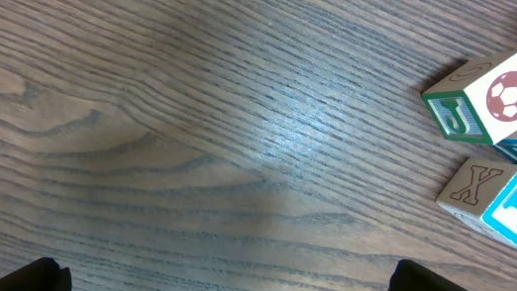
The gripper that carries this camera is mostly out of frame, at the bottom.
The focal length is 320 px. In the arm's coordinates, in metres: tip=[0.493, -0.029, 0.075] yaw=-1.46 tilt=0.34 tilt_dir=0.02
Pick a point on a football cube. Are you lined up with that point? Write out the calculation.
Football cube: pixel (484, 102)
Spot straight below the gripper: (211, 209)
Error right in the picture ≈ 0.117 m
Error up in the picture ≈ 0.057 m
Picture right, in the arm's axes = (cos(yaw), sin(yaw)) = (cos(-1.46), sin(-1.46)) = (0.111, -0.994)
Picture up, in the arm's axes = (-sin(yaw), cos(yaw)) = (0.994, 0.111)
Move = error right * picture right + error up * picture up = 0.117 * (0.111, -0.994) + 0.057 * (0.994, 0.111) = (0.070, -0.110) m
New position = tip + move = (0.493, -0.029) + (0.070, -0.110) = (0.563, -0.139) m
Distance to move = sqrt(0.070^2 + (-0.110)^2) = 0.130 m
Lined up (within 0.02 m)? 0.130 >= 0.02, so no
